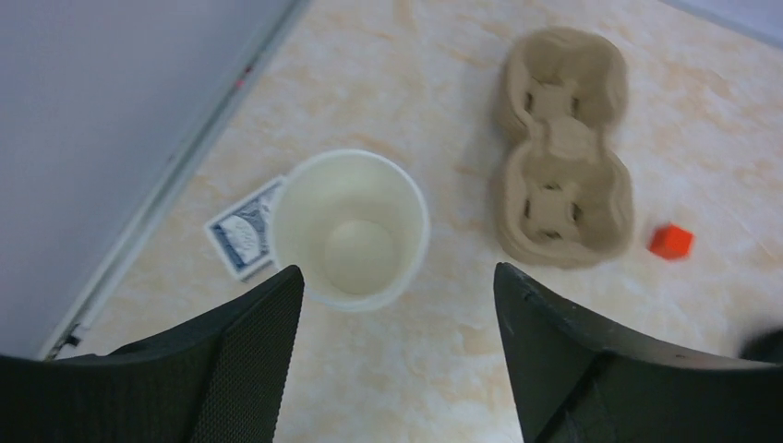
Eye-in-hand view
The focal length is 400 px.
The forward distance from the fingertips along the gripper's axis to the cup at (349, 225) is 130 millimetres.
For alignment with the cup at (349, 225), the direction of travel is left.
